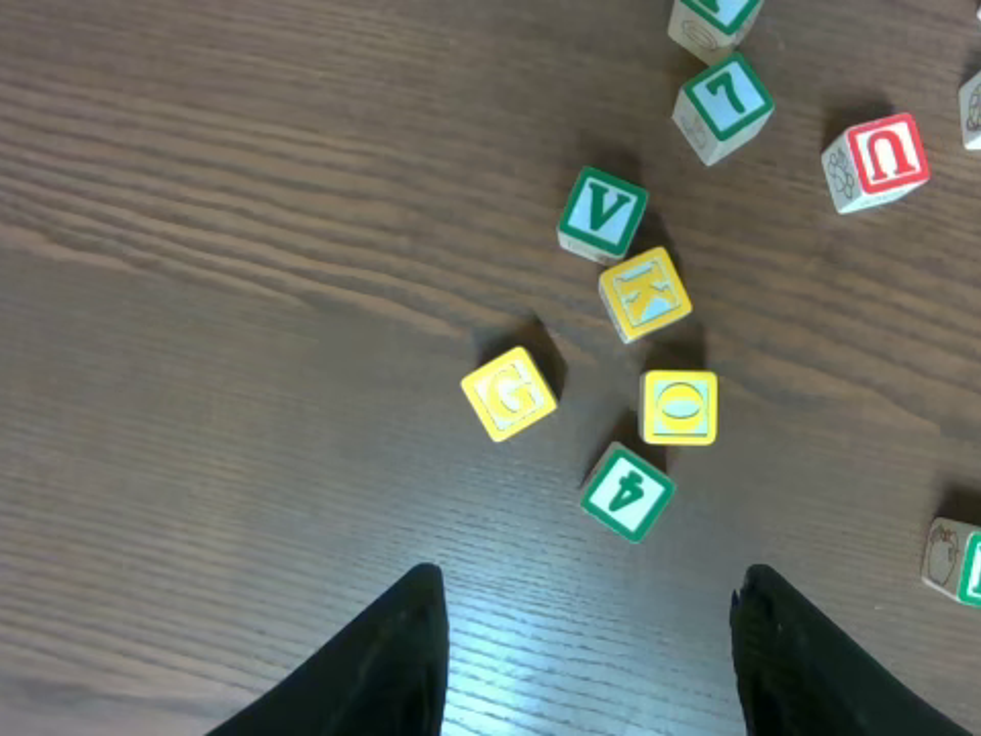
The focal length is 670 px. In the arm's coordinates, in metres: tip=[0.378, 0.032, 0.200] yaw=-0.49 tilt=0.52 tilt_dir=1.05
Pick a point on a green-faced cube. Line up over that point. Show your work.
Green-faced cube: pixel (628, 489)
Where the gripper would land: (573, 472)
Error right in the picture ≈ 0.022 m
Error up in the picture ≈ -0.004 m
Picture right, in the arm's axes = (cos(yaw), sin(yaw)) = (cos(-0.49), sin(-0.49)) = (0.882, -0.471)
Picture up, in the arm's axes = (-sin(yaw), cos(yaw)) = (0.471, 0.882)
Move = error right * picture right + error up * picture up = 0.022 * (0.882, -0.471) + (-0.004) * (0.471, 0.882) = (0.018, -0.014) m
Target = tip + move = (0.378, 0.032) + (0.018, -0.014) = (0.396, 0.018) m
Length of the move = sqrt(0.018^2 + (-0.014)^2) = 0.023 m
Lined up before moving (within 0.02 m)? 0.023 >= 0.02, so no
